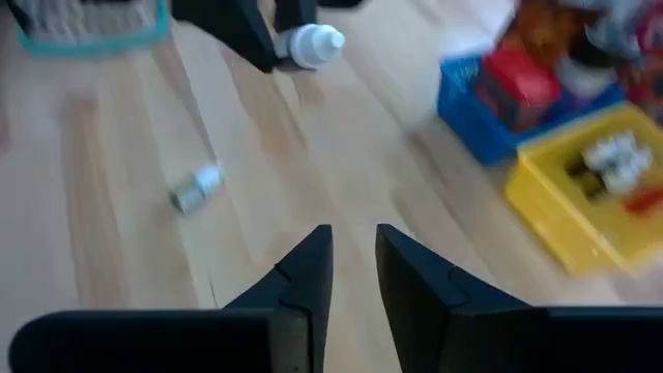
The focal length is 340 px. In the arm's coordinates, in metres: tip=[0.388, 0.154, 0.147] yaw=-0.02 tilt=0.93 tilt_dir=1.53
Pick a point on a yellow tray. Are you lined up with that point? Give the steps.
Yellow tray: at (597, 237)
Spot straight below the gripper: (338, 329)
Gap right in the image ~ 0.184 m
Gap up in the image ~ 0.054 m
Image right, in the arm's axes = (cos(yaw), sin(yaw)) = (cos(-0.02), sin(-0.02)) = (1.000, -0.020)
Image up, in the arm's axes = (-sin(yaw), cos(yaw)) = (0.020, 1.000)
Move = gap right * image right + gap up * image up = 0.184 * (1.000, -0.020) + 0.054 * (0.020, 1.000) = (0.185, 0.050) m
New position = tip + move = (0.388, 0.154) + (0.185, 0.050) = (0.573, 0.204) m
Distance to move = sqrt(0.185**2 + 0.050**2) = 0.192 m
Lined up (within 0.02 m)? 0.192 >= 0.02, so no
